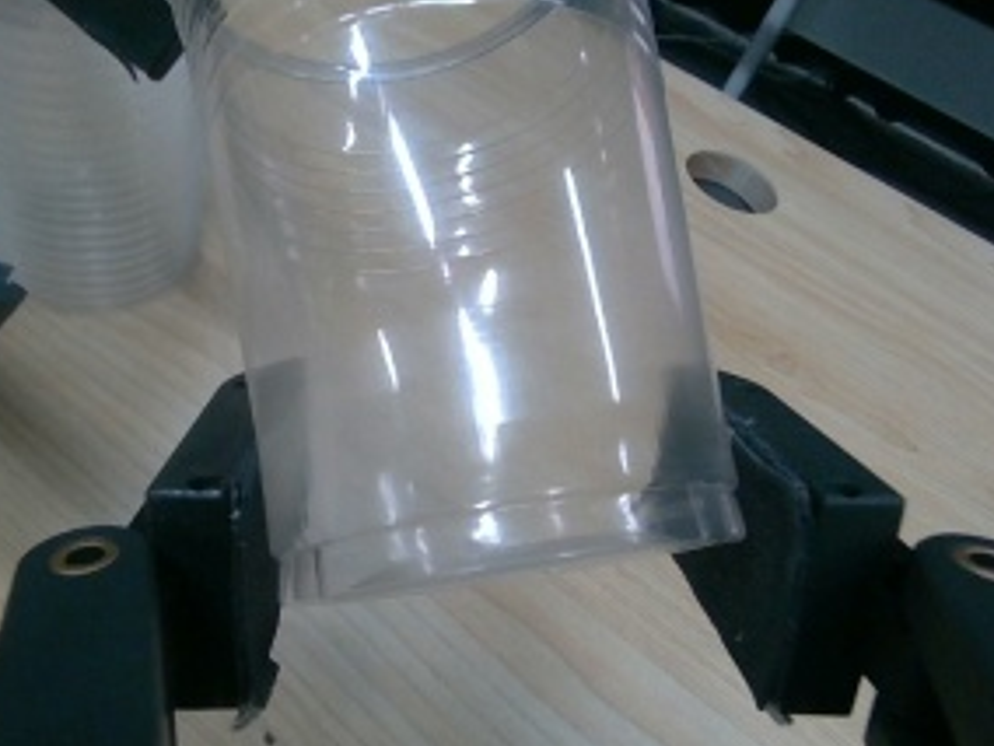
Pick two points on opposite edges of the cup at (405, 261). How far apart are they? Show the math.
True size ~ 4.7 cm
Edge pixels: (239, 293), (679, 211)
Size in pixels = sqrt((679 - 239)**2 + (293 - 211)**2) = 448 px
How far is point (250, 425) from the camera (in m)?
0.084
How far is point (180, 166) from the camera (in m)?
0.228
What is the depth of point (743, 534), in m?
0.078
